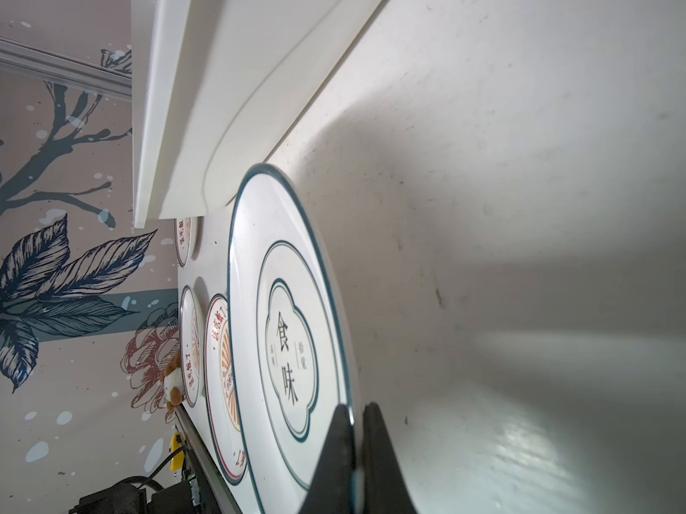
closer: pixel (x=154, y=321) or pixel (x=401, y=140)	pixel (x=401, y=140)
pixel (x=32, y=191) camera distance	63.0 cm
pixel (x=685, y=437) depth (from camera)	6.4 cm
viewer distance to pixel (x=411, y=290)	12.8 cm
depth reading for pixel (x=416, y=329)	12.7 cm
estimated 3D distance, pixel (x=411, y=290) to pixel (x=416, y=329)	1.6 cm
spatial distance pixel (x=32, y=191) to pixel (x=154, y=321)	34.8 cm
